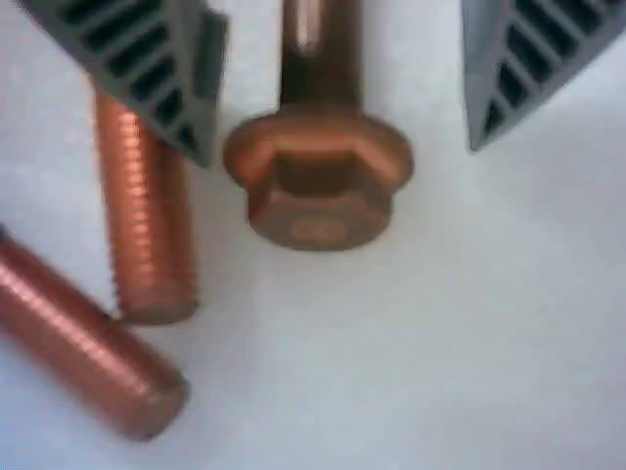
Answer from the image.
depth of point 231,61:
118 millimetres.
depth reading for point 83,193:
127 millimetres.
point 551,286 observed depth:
140 millimetres.
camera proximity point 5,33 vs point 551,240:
Point 5,33.
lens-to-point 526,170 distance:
129 millimetres.
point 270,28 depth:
116 millimetres.
